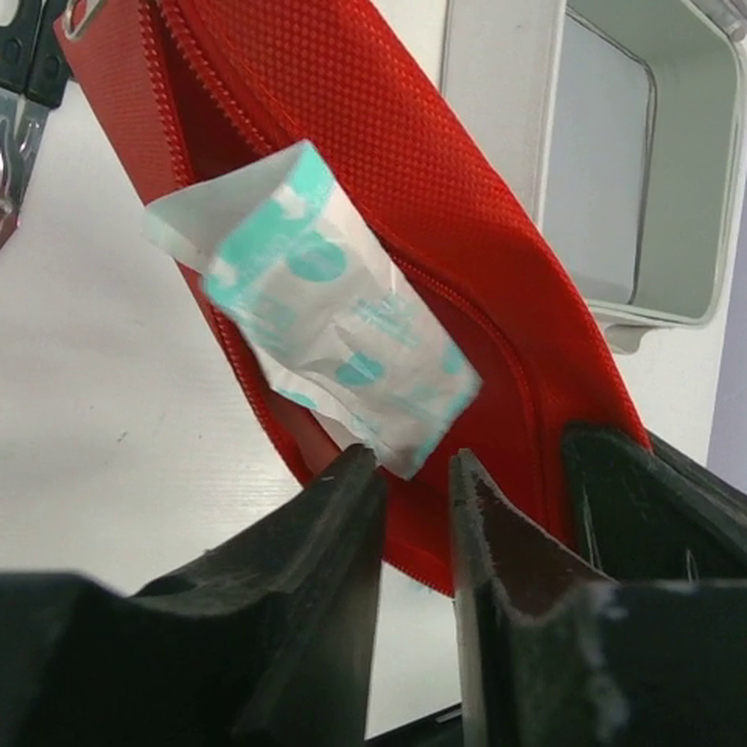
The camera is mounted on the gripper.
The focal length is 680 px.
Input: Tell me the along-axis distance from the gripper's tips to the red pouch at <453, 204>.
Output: 15 millimetres
